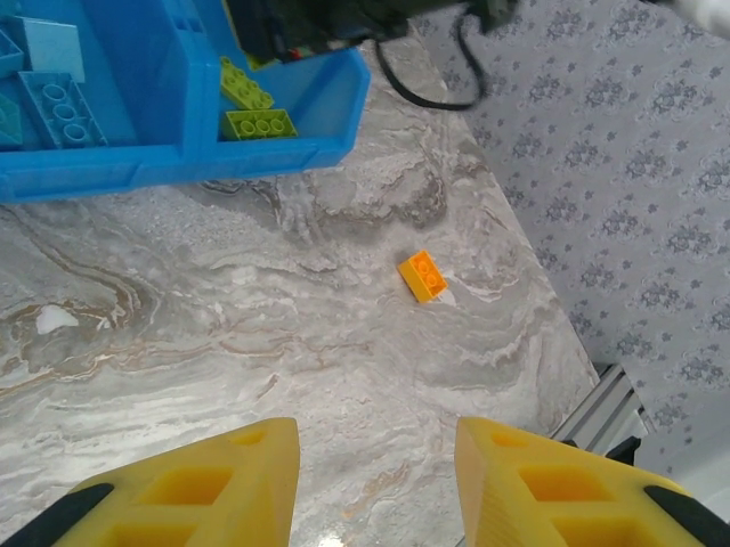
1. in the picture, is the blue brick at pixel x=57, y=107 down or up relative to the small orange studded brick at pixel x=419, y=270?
Up
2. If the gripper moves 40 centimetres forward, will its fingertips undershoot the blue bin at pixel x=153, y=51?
No
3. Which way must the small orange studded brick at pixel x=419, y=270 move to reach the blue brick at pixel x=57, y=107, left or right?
Left
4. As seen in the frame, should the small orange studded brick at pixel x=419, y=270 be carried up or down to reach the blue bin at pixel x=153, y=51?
Up
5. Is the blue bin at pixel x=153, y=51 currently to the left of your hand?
Yes
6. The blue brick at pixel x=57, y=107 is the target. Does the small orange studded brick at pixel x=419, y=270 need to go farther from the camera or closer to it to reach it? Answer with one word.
Closer
